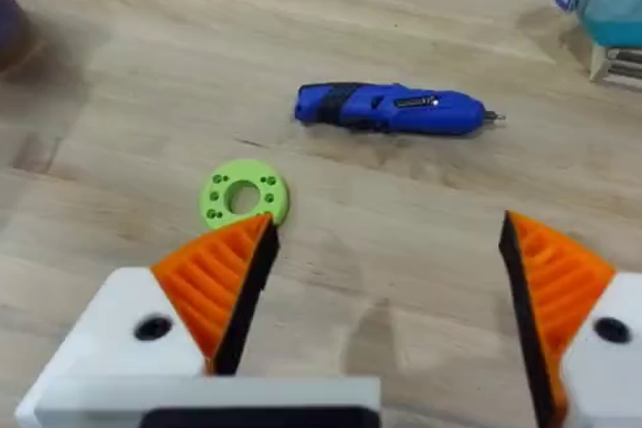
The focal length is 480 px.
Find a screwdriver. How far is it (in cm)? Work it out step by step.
Position in the image: (355, 106)
Edge pixels: (297, 103), (497, 113)
Size in the image = sqrt((497 - 297)^2 + (113 - 103)^2) = 200 px
Real size: about 22.1 cm
Depth = focal length * real size / size in the image = 480 * 22.1 / 200 = 53.0 cm
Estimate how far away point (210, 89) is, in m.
0.567
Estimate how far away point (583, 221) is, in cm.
50.0
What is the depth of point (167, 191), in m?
0.524
